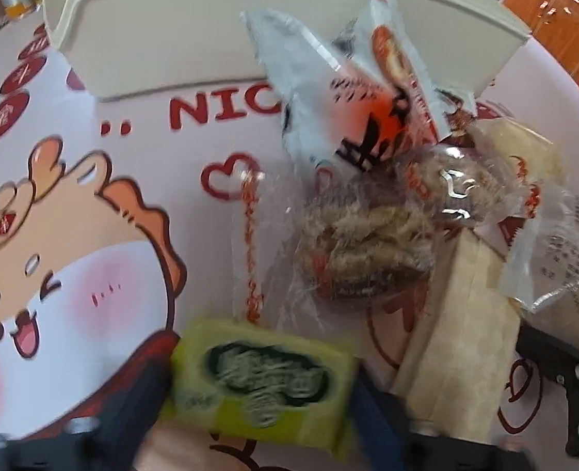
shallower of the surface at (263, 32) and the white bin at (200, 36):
The surface at (263, 32)
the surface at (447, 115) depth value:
7 inches
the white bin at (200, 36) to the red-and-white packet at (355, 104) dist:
4 inches
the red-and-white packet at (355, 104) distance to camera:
4 inches
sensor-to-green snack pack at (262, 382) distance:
4 inches
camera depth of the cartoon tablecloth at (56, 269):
5 inches
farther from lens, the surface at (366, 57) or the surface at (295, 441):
The surface at (366, 57)
